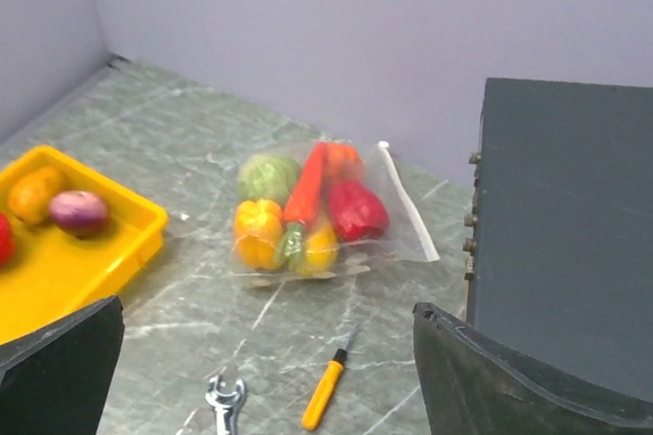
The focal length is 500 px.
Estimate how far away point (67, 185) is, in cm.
70.4
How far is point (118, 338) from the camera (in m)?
0.149
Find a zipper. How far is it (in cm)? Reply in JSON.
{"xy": [407, 199], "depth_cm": 72.0}
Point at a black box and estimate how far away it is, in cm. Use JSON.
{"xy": [610, 229], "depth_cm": 31.5}
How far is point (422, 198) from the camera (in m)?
0.737
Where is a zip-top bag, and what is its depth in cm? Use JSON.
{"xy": [395, 237], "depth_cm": 69.1}
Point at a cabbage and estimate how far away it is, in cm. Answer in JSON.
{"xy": [269, 173], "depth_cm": 64.2}
